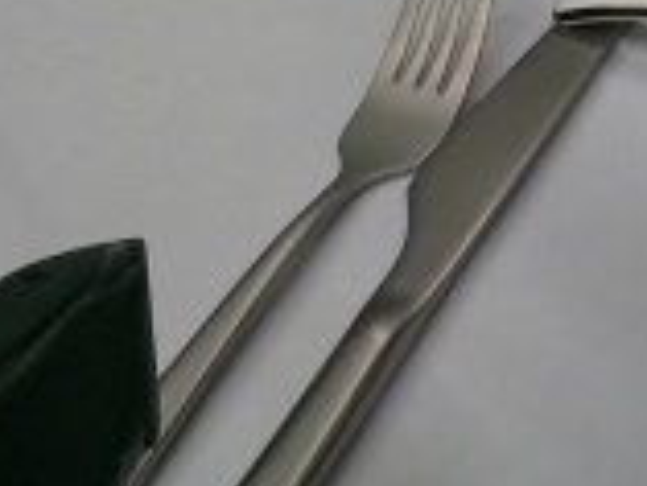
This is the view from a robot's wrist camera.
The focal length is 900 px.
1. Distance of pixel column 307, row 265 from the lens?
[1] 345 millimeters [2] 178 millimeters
[2]
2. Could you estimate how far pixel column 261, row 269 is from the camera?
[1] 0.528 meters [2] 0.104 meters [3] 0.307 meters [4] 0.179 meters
[4]
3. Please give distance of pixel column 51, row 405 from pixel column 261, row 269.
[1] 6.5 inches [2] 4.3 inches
[2]
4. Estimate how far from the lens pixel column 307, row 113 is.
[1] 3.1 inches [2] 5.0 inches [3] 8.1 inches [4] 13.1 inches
[3]
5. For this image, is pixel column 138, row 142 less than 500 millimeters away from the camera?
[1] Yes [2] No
[1]
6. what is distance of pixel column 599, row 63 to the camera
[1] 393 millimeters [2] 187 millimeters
[2]
